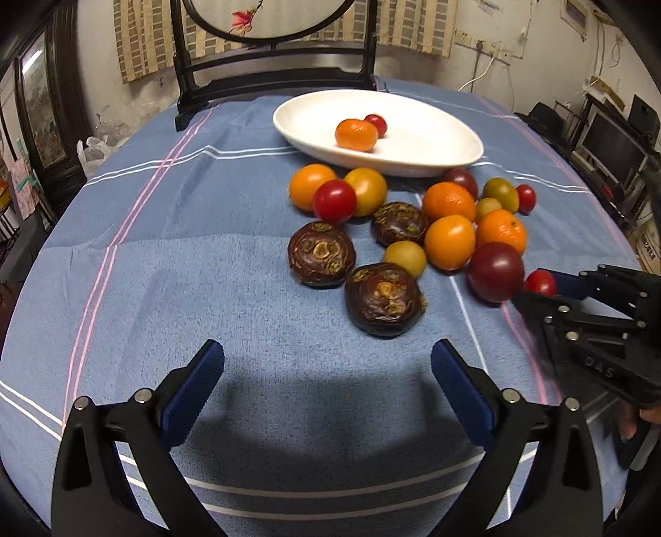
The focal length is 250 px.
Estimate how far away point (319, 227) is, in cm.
16.0
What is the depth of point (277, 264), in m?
0.167
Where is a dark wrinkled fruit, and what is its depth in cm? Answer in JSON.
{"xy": [383, 299], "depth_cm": 12.8}
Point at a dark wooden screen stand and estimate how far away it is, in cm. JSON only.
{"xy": [272, 79], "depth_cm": 35.7}
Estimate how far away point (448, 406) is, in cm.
11.3
